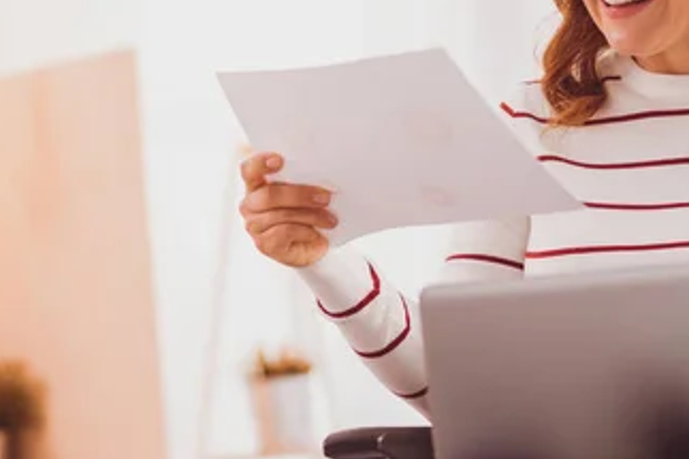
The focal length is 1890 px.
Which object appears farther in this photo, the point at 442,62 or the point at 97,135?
the point at 97,135

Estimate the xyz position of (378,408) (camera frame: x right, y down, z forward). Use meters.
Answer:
(0.08, 0.40, 4.19)

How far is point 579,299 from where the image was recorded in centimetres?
135

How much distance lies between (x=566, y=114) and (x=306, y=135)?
39 centimetres

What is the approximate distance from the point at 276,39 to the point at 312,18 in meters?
0.10

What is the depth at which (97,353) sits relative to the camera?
13.9ft

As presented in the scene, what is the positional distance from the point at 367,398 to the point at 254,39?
91cm

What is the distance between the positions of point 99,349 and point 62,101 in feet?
1.83

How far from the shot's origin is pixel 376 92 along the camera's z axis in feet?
4.91

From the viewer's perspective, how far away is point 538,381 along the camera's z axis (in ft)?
4.57

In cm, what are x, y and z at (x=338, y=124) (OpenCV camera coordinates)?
(-1, -9, 156)

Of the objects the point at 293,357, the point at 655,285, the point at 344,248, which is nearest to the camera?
the point at 655,285

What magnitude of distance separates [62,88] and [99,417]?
738mm

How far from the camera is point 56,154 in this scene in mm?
4278

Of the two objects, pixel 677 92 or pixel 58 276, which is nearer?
pixel 677 92

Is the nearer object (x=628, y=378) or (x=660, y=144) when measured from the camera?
(x=628, y=378)

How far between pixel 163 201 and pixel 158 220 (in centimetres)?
5

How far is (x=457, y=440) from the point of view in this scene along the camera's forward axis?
1.45 metres

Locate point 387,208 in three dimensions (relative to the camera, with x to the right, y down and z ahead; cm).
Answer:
(4, -2, 164)

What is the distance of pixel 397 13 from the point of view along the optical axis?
4223 millimetres

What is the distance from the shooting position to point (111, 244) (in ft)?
13.8

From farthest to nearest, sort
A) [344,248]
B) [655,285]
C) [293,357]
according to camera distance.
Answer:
1. [293,357]
2. [344,248]
3. [655,285]

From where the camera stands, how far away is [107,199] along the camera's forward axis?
420 cm
